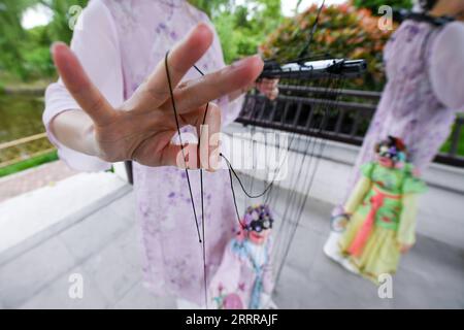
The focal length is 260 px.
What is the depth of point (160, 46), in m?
0.47
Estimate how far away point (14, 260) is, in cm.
103.6
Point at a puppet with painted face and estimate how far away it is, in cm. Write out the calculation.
Pixel: (382, 212)
Opposite edges: (367, 277), (398, 138)
Span in pixels = sqrt((398 - 367)^2 + (277 - 138)^2) = 142 px
Real span ≈ 50.0 cm
Distance = focal length * real span / span in pixels = 260 * 50.0 / 142 = 91.5 cm
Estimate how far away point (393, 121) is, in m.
0.90
